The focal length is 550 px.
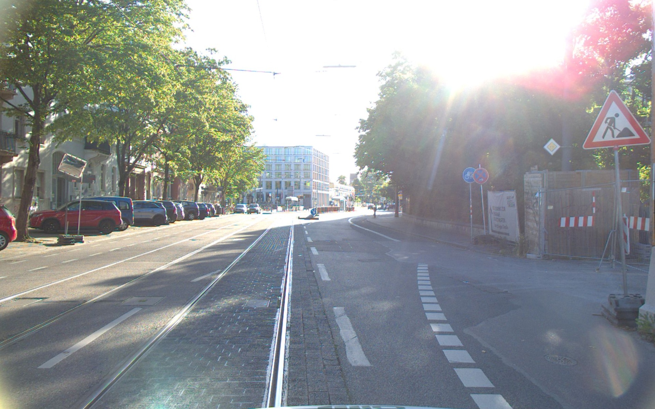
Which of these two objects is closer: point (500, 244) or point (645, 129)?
point (645, 129)

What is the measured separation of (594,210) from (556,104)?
4106 mm

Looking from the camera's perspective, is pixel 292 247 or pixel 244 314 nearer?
pixel 244 314

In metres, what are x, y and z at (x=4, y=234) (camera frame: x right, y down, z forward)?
(-10.69, 1.03, 17.91)

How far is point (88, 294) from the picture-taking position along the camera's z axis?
30.1ft

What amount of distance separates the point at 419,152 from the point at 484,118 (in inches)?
276

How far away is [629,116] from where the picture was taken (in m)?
7.42

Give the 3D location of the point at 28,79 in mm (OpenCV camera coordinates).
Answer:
(-9232, -3525, 16719)

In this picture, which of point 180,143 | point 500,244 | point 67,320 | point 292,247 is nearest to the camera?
point 67,320

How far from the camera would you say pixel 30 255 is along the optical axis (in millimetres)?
16745

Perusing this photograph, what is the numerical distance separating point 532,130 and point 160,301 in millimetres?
14630

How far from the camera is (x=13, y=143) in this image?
29.5 metres

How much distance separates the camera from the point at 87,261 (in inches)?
579

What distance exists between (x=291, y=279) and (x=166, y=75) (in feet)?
51.9

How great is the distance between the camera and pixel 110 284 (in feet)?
33.7

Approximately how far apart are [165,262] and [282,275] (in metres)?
4.10

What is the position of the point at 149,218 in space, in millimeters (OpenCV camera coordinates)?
(-12299, 1121, 36977)

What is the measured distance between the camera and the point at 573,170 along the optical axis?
61.1 feet

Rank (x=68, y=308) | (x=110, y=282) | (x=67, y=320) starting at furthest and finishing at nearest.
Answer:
(x=110, y=282) → (x=68, y=308) → (x=67, y=320)

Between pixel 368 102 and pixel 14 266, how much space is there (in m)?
38.6

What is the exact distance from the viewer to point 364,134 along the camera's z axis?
49.1 meters

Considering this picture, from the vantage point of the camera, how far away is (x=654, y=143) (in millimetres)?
6929
